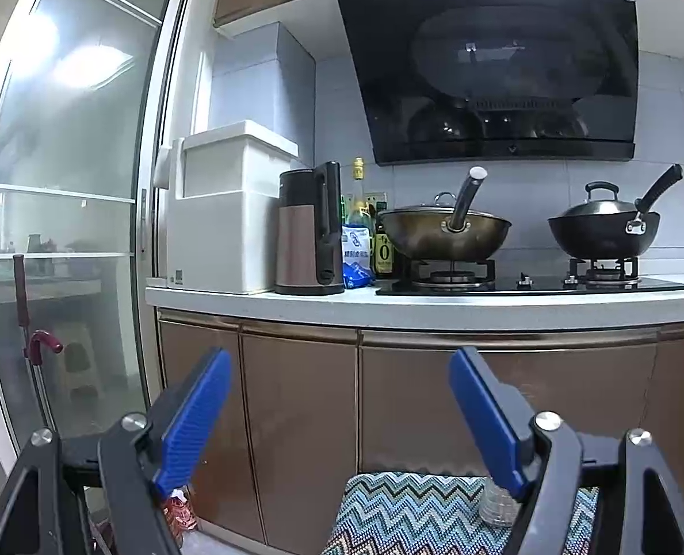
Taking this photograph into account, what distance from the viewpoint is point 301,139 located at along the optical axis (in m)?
1.119

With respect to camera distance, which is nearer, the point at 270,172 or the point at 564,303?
the point at 564,303

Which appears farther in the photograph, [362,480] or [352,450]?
[352,450]

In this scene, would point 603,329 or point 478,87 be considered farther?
point 478,87

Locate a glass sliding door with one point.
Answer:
[70, 167]

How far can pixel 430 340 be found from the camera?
577mm

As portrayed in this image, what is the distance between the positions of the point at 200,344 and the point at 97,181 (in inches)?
22.16

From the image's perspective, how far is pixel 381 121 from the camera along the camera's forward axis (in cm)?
100.4

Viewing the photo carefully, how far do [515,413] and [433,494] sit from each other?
57.3 cm

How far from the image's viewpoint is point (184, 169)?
76.4 centimetres

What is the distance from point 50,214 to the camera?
2.202 feet

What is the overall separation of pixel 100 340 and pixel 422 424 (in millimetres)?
883

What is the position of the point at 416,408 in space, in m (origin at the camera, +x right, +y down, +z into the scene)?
(0.133, 0.236, 0.595)

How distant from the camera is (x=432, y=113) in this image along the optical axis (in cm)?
94.4

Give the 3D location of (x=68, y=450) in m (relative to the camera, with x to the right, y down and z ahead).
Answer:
(-0.072, 0.047, 0.064)

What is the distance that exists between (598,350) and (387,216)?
1.750 ft

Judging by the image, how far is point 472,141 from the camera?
982 millimetres

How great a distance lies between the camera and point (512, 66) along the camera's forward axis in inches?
27.11

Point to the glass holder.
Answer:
(495, 503)
